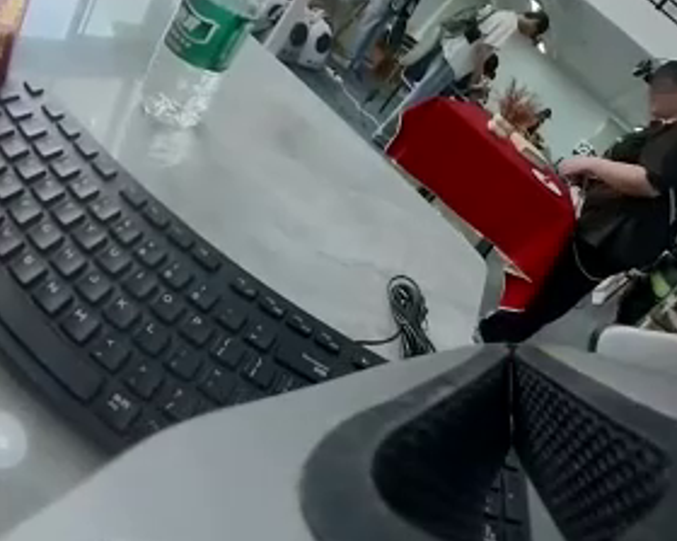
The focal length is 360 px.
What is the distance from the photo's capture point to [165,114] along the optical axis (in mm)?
308

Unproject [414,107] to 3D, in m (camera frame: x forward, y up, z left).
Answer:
(1.200, 0.565, -0.239)

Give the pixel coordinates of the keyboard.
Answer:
(90,269)

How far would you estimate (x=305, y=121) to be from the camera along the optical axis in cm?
48.3

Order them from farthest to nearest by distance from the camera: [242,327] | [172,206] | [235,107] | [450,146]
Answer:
1. [450,146]
2. [235,107]
3. [172,206]
4. [242,327]

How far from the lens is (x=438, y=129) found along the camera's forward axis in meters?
1.188

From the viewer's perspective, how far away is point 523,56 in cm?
454.2

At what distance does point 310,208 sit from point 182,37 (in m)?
0.182

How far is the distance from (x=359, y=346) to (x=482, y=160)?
43.34 inches

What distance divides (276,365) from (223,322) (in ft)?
0.115

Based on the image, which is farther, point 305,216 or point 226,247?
point 305,216

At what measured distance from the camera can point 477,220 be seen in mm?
1237

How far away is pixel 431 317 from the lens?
0.337 meters

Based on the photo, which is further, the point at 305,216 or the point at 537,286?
the point at 537,286

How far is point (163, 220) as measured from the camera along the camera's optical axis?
23.3 centimetres

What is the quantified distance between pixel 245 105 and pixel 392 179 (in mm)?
214

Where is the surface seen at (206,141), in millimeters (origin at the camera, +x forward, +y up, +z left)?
(343, 109, 125)

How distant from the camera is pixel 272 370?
0.209 m
